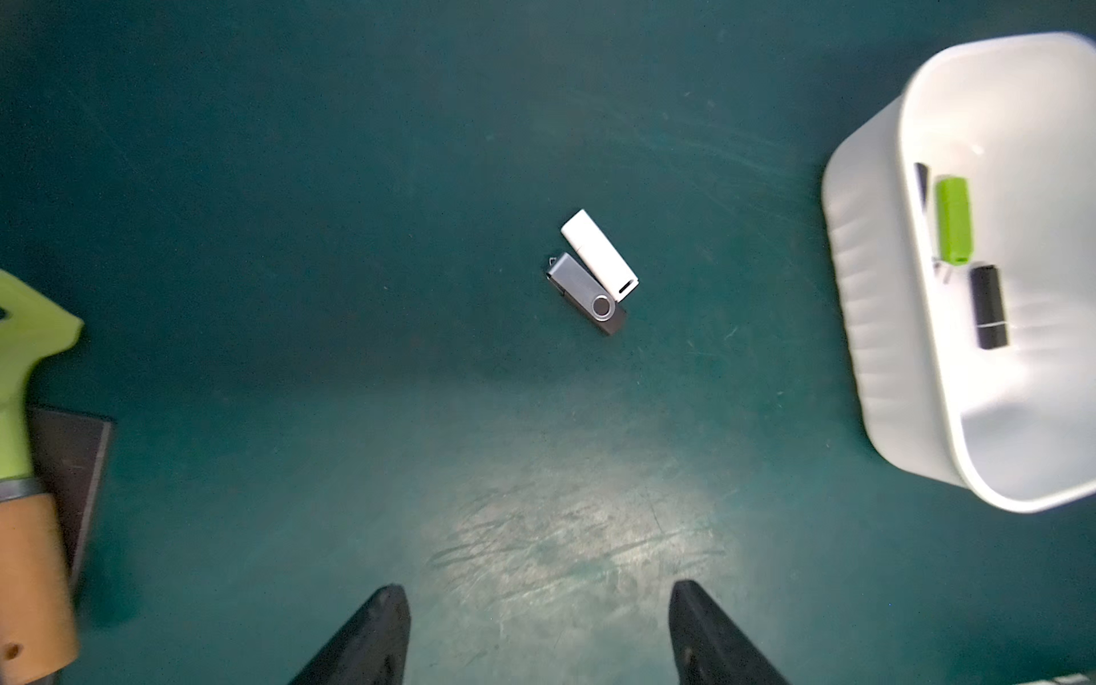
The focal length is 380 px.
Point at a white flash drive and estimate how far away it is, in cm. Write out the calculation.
Pixel: (595, 250)
Endpoints: (570, 219), (628, 293)
Span in the image = sqrt((628 - 570)^2 + (293 - 219)^2) = 94 px
True span: about 5.7 cm
Depth = focal length * true span / span in the image = 380 * 5.7 / 94 = 23.0 cm
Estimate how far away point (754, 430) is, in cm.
25.9
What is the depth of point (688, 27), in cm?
25.7
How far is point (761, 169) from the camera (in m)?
0.262
